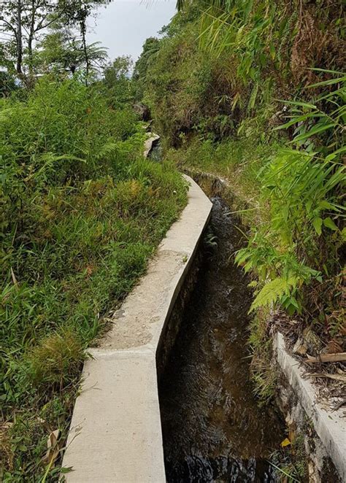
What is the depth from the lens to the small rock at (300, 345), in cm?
205.3
